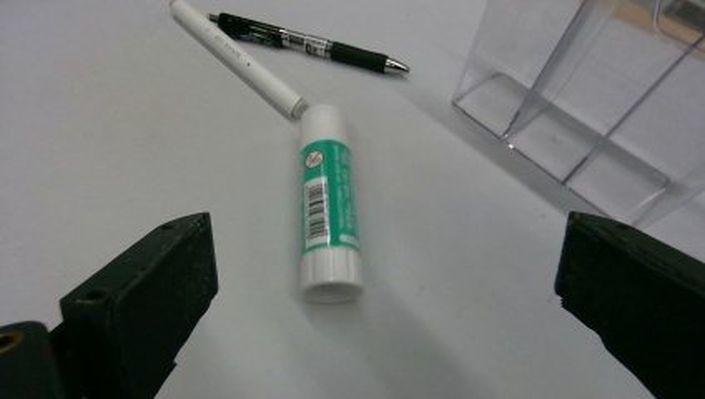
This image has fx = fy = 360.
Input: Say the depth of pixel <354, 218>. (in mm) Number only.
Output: 158
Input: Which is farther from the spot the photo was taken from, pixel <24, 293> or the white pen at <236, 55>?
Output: white pen at <236, 55>
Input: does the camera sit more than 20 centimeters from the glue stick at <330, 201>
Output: No.
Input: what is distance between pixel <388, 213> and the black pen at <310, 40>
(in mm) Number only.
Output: 139
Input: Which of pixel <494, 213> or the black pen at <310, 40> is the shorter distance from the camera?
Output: pixel <494, 213>
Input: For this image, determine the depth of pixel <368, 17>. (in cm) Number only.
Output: 28.4
